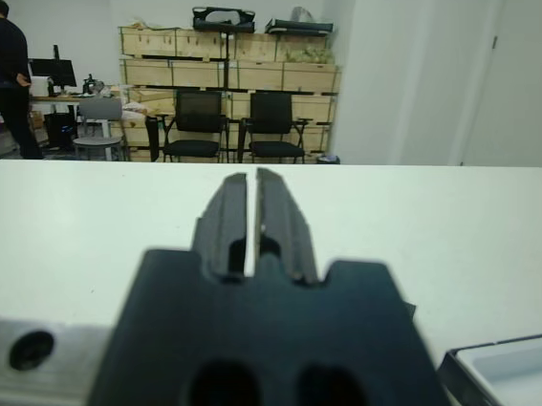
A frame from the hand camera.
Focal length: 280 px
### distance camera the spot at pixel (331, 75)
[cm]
approximately 272.6 cm

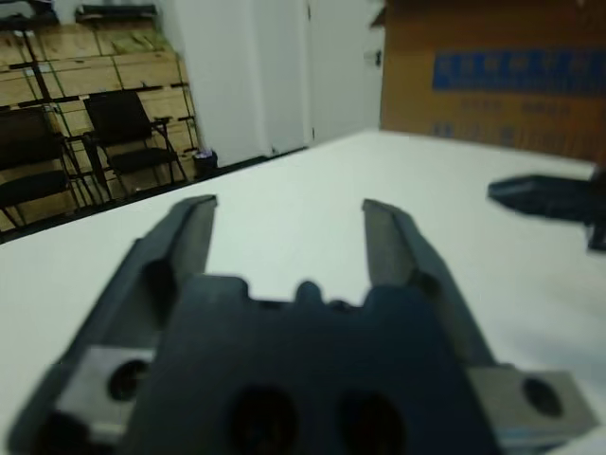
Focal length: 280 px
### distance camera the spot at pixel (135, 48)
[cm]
approximately 224.5 cm

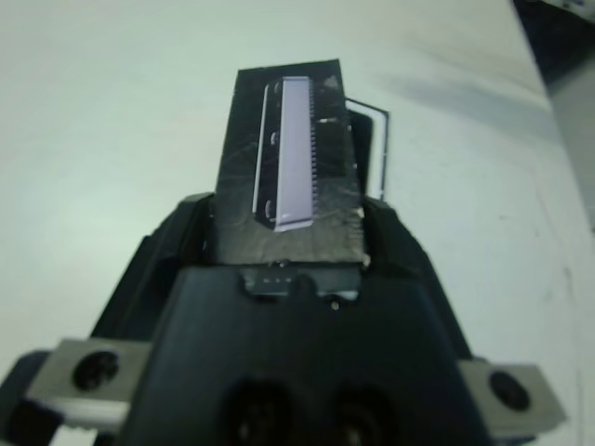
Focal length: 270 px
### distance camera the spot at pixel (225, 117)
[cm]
approximately 20.9 cm

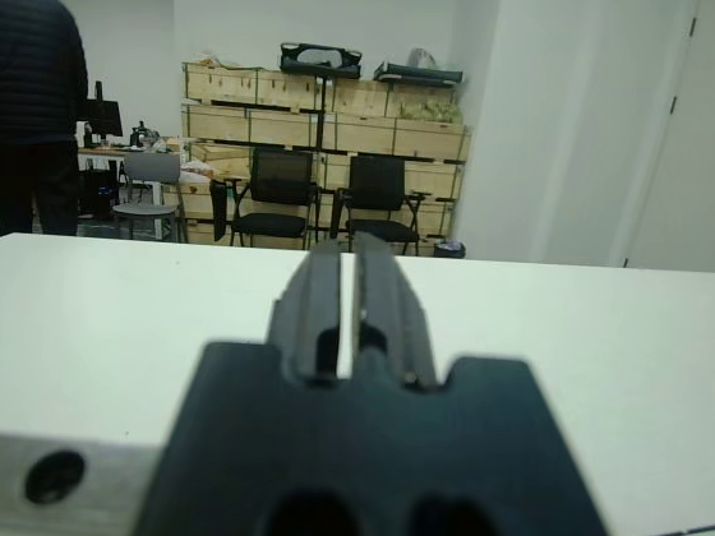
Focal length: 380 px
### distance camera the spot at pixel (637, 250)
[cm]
approximately 250.3 cm

